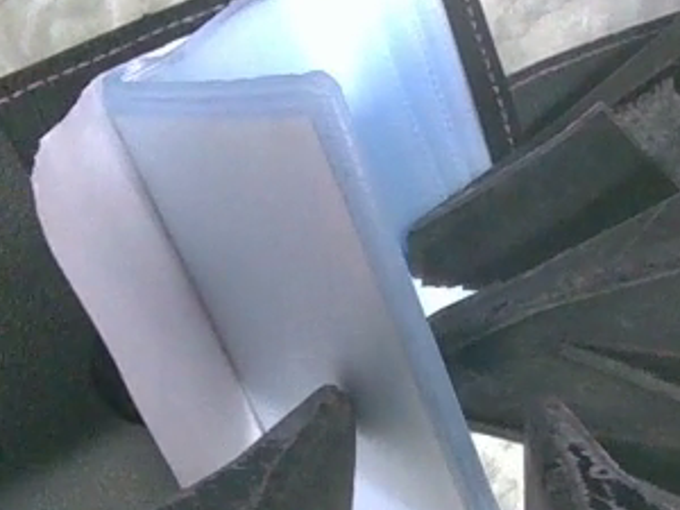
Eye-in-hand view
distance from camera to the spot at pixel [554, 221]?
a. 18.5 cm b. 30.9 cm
a. 18.5 cm
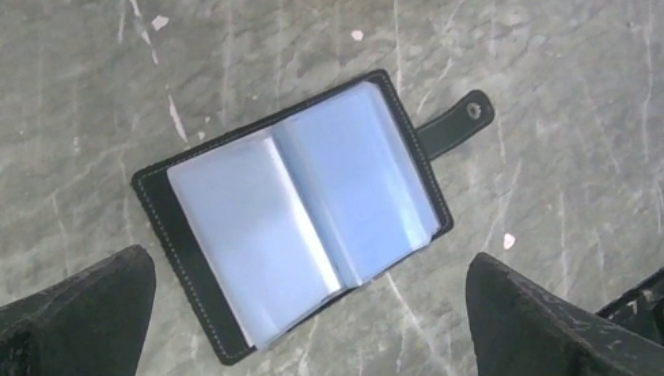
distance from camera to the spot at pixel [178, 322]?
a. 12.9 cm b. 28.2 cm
b. 28.2 cm
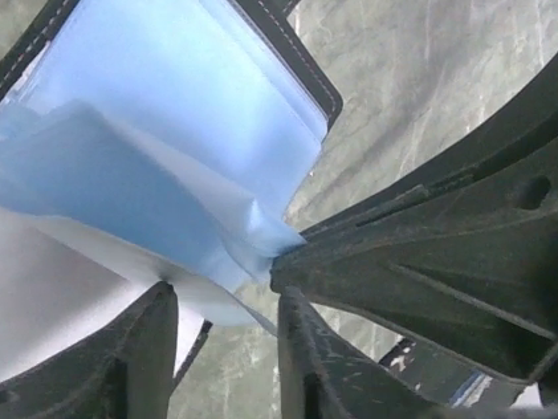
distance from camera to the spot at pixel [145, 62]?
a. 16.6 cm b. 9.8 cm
a. 16.6 cm
